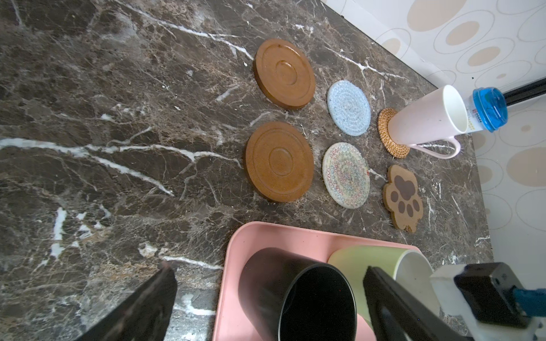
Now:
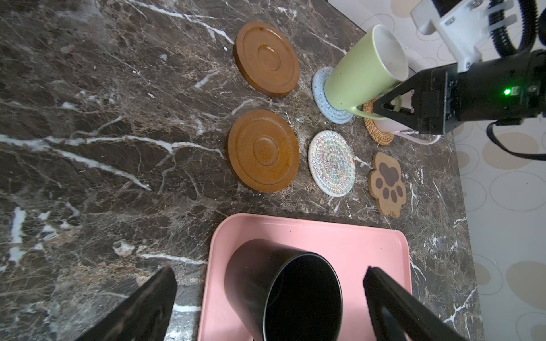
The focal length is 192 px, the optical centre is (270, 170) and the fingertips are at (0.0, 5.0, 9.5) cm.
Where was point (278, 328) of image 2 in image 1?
[292, 336]
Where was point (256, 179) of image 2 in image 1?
[272, 189]
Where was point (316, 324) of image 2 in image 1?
[329, 335]
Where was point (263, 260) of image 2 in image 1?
[277, 268]
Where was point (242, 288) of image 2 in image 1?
[256, 295]
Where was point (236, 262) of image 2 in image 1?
[250, 269]
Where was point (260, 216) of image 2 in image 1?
[274, 225]
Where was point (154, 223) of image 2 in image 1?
[176, 227]
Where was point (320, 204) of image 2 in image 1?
[334, 215]
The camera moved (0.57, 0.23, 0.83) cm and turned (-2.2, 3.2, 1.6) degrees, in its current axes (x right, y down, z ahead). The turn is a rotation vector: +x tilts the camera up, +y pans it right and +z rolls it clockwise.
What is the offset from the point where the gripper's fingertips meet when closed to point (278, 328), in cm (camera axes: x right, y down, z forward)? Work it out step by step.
Same point in image 1: (292, 336)
Lens distortion: small
Without the rotation = (292, 336) rotated by (2.2, -3.2, -1.6) degrees = (285, 322)
Disparity in x = 285 − 278 = 7 px, too small to triangulate
Estimated depth ≈ 19.7 cm
Right of the camera ≈ 0.9 cm
Down from the camera ≈ 15.2 cm
From the fingertips = (right, down, depth) − fingertips = (0.9, 15.2, 19.7) − (0.0, 5.0, 9.5) = (0.9, 10.2, 10.2) cm
Between the fingers? no
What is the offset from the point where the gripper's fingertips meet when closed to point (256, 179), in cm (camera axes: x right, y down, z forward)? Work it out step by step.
Same point in image 1: (272, 189)
Lens distortion: small
Without the rotation = (272, 189) rotated by (2.2, -3.2, -1.6) degrees = (262, 182)
Disparity in x = 262 − 256 = 6 px, too small to triangulate
Estimated depth ≈ 24.7 cm
Right of the camera = (x − centre x) × depth ÷ focal length = (256 − 270) × 24.7 ÷ 192 = -1.8 cm
Down from the camera = (y − centre y) × depth ÷ focal length = (179 − 170) × 24.7 ÷ 192 = 1.2 cm
From the fingertips = (right, down, depth) − fingertips = (-1.8, 1.2, 24.7) − (0.0, 5.0, 9.5) = (-1.8, -3.8, 15.2) cm
Between the fingers? no
